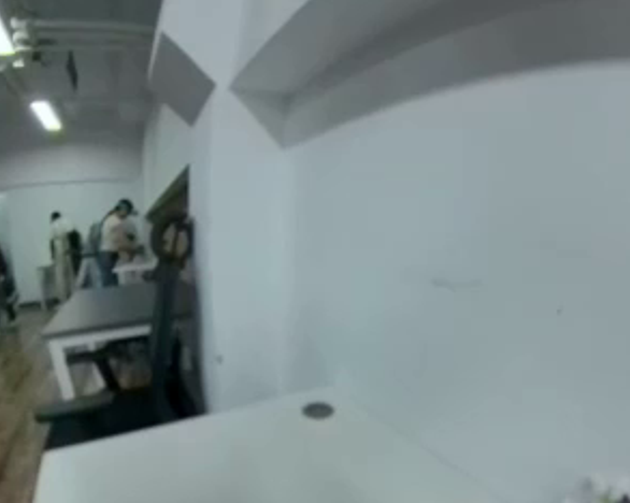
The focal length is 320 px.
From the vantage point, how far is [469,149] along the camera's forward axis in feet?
1.383

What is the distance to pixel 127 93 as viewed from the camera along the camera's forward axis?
4884mm

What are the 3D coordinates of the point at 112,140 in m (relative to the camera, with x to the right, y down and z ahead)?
(-3.775, -2.268, 5.988)

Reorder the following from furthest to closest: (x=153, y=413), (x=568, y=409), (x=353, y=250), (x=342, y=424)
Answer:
(x=153, y=413)
(x=353, y=250)
(x=342, y=424)
(x=568, y=409)

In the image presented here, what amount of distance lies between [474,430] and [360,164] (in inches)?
19.95

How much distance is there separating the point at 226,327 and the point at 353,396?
0.421 meters

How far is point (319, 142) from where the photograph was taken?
0.768m

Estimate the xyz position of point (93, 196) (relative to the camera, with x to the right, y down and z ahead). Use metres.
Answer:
(-4.161, -1.251, 5.913)

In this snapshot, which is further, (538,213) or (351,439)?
(351,439)

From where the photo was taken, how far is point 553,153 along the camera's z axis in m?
0.320

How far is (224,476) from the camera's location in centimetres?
39.5

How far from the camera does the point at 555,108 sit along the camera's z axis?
0.318m

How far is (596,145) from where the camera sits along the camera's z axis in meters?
0.278

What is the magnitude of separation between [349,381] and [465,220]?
415mm

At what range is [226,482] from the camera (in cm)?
38.2

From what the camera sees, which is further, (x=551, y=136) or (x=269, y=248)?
(x=269, y=248)

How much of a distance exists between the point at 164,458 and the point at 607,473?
625 mm

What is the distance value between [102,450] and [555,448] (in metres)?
0.694

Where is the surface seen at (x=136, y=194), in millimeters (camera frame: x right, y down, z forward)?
(-3430, -1241, 6267)

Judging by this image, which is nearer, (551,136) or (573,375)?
(573,375)

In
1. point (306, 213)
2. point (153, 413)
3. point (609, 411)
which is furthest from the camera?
point (153, 413)

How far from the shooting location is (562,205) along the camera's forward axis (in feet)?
1.013

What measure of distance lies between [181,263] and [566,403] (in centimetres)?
110.4
